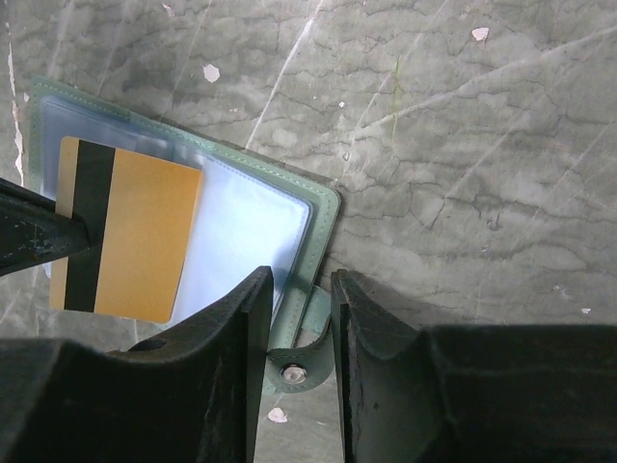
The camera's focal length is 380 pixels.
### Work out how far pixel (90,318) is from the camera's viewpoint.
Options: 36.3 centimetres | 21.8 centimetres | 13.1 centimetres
21.8 centimetres

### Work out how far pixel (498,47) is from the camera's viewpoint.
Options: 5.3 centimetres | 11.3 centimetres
11.3 centimetres

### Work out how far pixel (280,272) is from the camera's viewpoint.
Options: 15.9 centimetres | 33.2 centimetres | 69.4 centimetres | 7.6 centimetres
15.9 centimetres

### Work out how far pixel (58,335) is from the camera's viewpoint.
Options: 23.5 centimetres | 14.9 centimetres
23.5 centimetres

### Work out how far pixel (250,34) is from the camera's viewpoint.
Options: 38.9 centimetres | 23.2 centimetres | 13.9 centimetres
13.9 centimetres

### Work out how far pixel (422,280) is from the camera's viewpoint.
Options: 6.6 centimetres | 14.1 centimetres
14.1 centimetres

